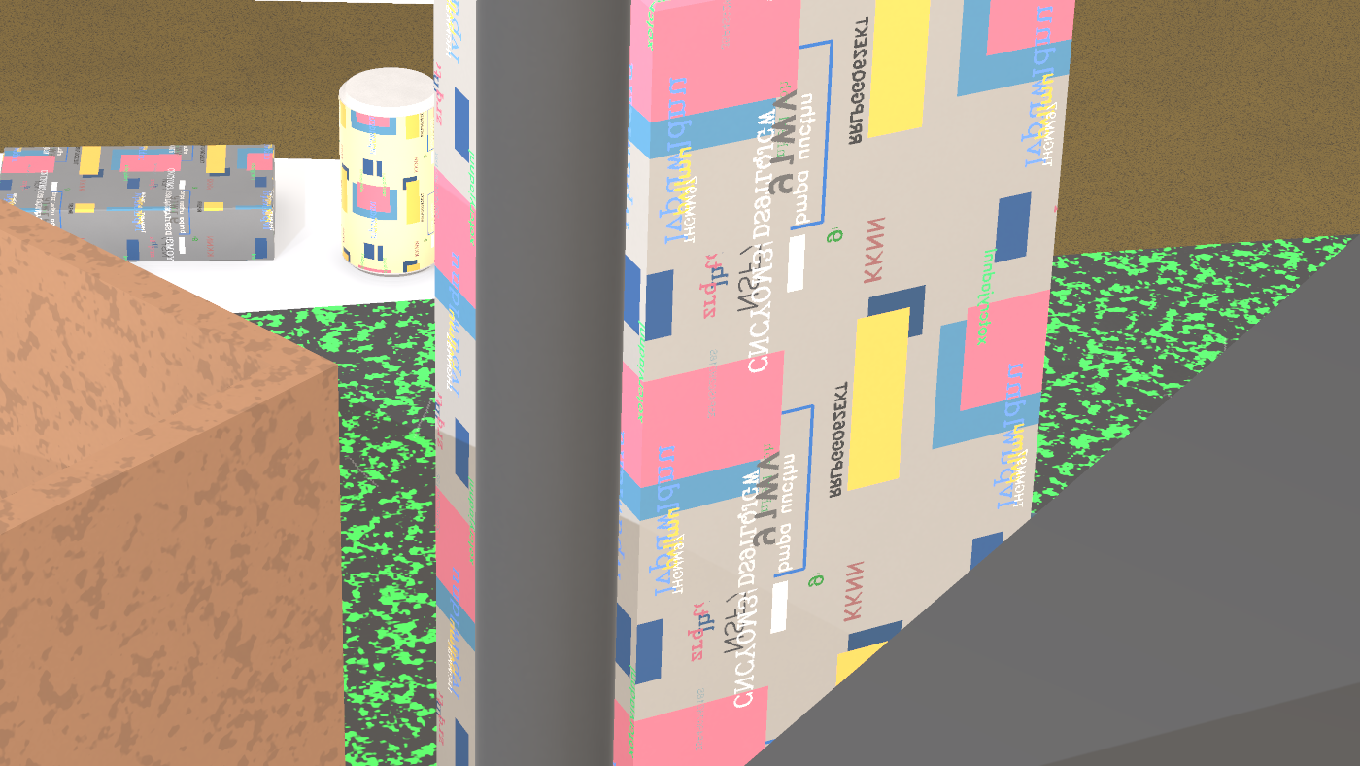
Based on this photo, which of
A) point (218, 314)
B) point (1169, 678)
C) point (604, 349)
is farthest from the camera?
point (218, 314)

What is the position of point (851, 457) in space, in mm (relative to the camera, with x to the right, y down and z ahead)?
(25, 11, 570)

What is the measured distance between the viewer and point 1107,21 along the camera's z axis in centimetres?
291.7

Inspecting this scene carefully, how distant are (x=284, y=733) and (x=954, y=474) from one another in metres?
0.123

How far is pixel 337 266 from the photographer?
2.521 metres

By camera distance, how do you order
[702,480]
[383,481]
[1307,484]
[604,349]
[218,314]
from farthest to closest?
1. [383,481]
2. [702,480]
3. [218,314]
4. [1307,484]
5. [604,349]

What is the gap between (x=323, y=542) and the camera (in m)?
0.499

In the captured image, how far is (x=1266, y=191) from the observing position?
2683 millimetres

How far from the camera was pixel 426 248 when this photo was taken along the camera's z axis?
250.7cm

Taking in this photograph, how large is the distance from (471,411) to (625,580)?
0.179 feet

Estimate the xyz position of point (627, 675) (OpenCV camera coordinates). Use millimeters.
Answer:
(-8, 43, 574)

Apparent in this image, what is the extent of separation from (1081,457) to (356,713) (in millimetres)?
173

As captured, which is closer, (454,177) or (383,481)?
(454,177)

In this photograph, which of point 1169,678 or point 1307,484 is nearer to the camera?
point 1169,678

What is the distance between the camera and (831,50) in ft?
1.750

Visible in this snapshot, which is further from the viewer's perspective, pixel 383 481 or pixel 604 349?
pixel 383 481

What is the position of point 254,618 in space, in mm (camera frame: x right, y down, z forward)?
(-54, 30, 493)

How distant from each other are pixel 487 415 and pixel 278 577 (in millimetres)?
192

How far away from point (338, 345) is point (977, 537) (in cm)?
27.5

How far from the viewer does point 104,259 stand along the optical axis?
1.674ft

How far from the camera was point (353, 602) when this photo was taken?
749 mm

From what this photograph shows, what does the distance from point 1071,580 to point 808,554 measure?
0.187 metres

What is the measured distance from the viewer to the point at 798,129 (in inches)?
21.15
